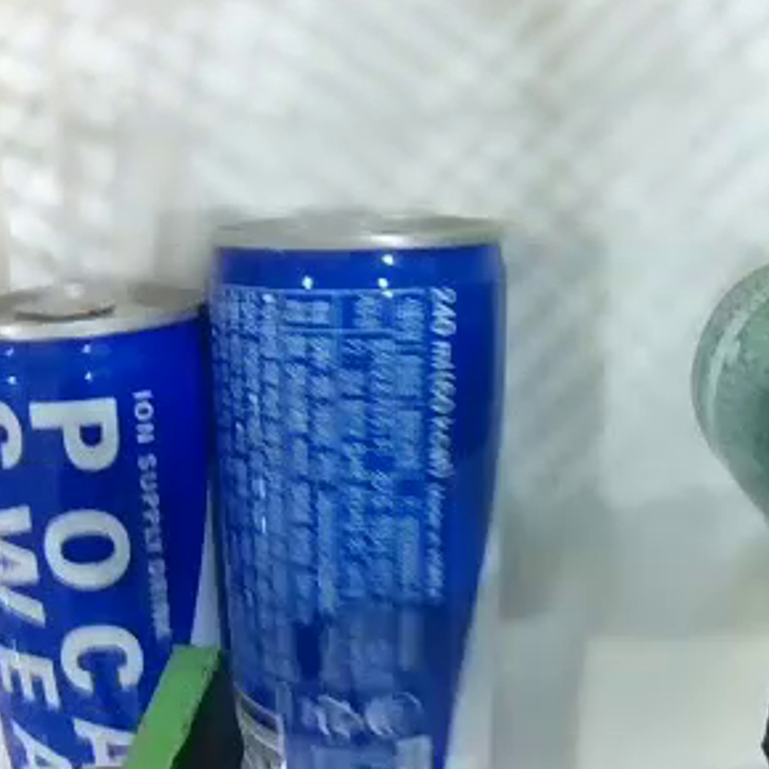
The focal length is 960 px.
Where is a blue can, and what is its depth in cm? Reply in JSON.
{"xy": [356, 322], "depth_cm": 13.6}
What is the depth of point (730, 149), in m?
0.182
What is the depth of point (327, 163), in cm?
18.5
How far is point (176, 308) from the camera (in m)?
0.149
